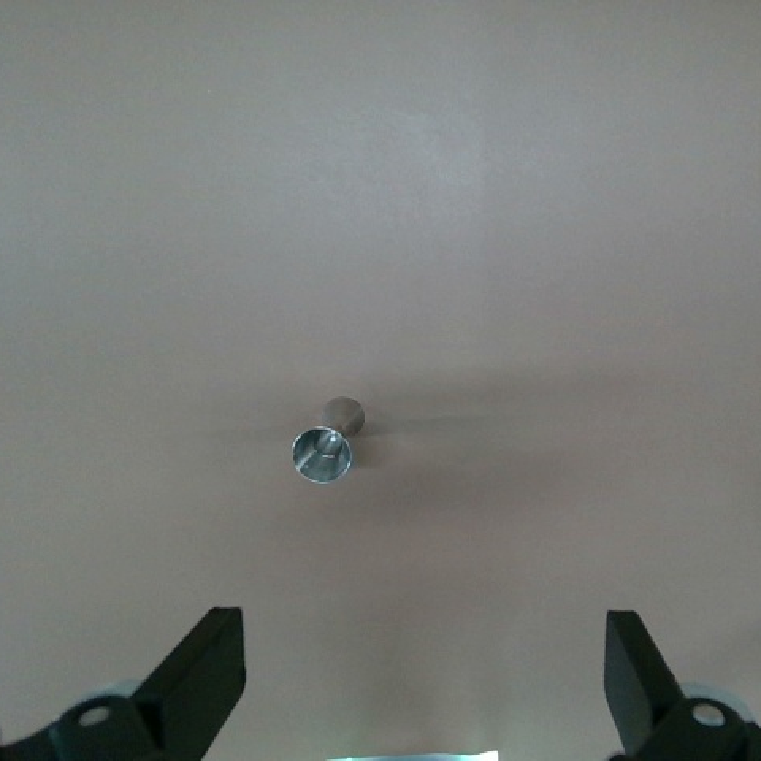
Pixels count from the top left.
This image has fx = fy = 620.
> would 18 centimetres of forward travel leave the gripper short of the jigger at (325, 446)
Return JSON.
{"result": true}
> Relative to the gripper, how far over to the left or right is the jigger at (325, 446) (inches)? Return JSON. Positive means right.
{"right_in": -4.3}
